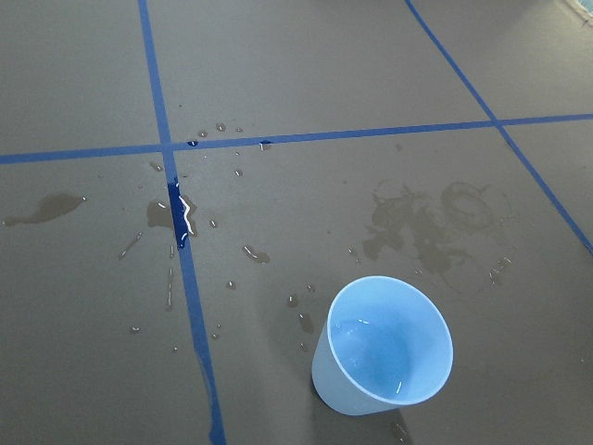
- Which one is closer up, the spot at (x=101, y=291) or the spot at (x=204, y=115)?
[A] the spot at (x=101, y=291)
[B] the spot at (x=204, y=115)
- A
- Find the distance between the spot at (x=430, y=23) and the spot at (x=86, y=74).
[A] 246 mm
[B] 488 mm
[C] 968 mm
[D] 1921 mm
- B
- How far apart, point to point, are the spot at (x=204, y=115) and the spot at (x=207, y=328)?
[A] 70 mm
[B] 409 mm
[C] 126 mm
[D] 227 mm
- D
- How far is the spot at (x=101, y=291) located from the spot at (x=54, y=61)?
[A] 127 mm
[B] 271 mm
[C] 581 mm
- B
- Seen from the camera, which is farther off, the spot at (x=287, y=99) or the spot at (x=207, y=328)?
[A] the spot at (x=287, y=99)
[B] the spot at (x=207, y=328)
- A
- I want to know how far the spot at (x=430, y=23) is from the camera.
[A] 432 mm
[B] 643 mm
[C] 959 mm
- B
- What's the z-distance of the spot at (x=86, y=74) from the camera?
[A] 238 mm
[B] 438 mm
[C] 803 mm
[D] 1475 mm
- B
